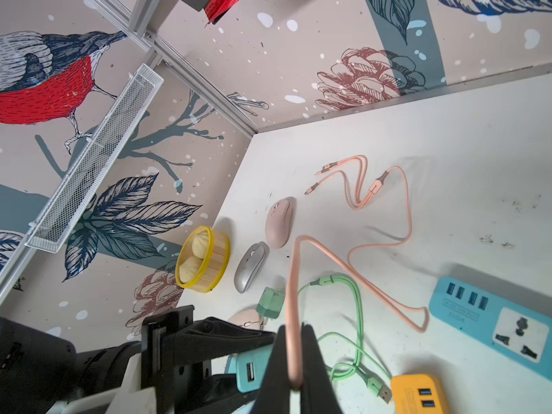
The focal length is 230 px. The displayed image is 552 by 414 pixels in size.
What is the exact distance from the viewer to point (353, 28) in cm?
41.9

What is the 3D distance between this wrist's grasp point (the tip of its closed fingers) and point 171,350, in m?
0.144

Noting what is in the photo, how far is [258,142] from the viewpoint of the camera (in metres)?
0.808

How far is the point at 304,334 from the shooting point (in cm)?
8.7

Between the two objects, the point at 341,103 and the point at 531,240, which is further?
the point at 341,103

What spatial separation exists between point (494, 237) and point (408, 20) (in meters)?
0.343

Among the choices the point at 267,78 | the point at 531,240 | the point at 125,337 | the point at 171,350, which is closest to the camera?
the point at 171,350

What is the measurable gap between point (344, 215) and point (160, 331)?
341mm

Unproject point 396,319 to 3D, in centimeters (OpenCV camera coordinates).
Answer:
(16.9, 14.7, 31.2)

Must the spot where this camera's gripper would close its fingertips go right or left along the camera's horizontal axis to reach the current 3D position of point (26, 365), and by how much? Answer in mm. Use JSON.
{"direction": "left", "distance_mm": 170}

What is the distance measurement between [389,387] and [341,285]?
14.0cm

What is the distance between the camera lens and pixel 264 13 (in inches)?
18.68

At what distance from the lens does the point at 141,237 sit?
73.0 centimetres

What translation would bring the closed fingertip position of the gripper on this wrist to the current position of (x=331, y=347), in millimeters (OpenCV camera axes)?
(80, 156, 265)

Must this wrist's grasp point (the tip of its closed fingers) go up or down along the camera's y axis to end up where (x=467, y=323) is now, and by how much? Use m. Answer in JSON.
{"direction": "down", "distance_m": 0.068}

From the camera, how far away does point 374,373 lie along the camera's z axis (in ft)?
1.007

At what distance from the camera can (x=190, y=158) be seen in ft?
2.585

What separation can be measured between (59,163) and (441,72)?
86.1cm

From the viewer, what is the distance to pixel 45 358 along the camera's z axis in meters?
0.177

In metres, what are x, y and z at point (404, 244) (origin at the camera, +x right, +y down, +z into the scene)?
(0.198, 0.053, 0.342)

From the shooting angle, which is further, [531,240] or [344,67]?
[344,67]

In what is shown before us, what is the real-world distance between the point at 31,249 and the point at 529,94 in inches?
38.05

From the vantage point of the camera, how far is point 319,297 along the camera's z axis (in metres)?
0.409

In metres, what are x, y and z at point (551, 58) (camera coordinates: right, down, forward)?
(0.409, -0.206, 0.308)

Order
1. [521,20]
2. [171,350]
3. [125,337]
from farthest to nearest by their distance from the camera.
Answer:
1. [125,337]
2. [521,20]
3. [171,350]

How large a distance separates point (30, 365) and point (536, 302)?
1.444 feet
